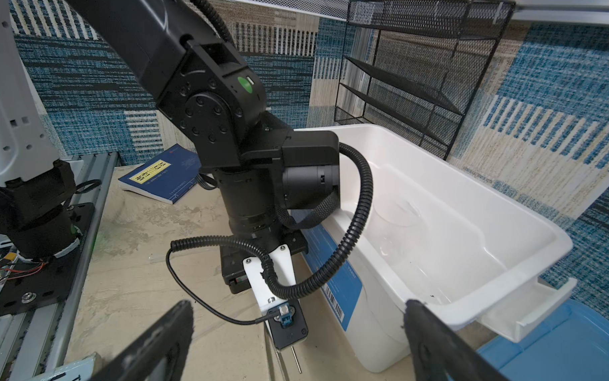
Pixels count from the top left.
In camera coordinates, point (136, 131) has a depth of 59.1 cm.
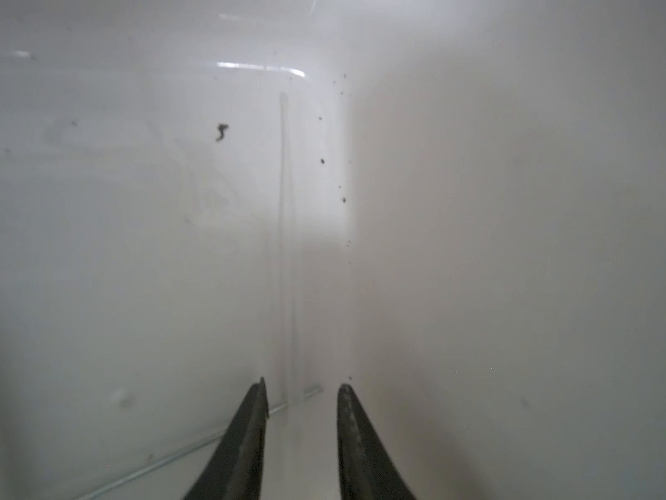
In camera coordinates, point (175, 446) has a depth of 9.2 cm.
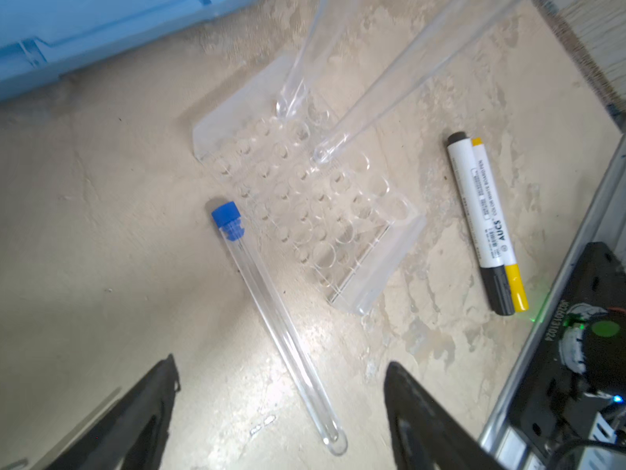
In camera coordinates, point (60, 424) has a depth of 12.0 cm.
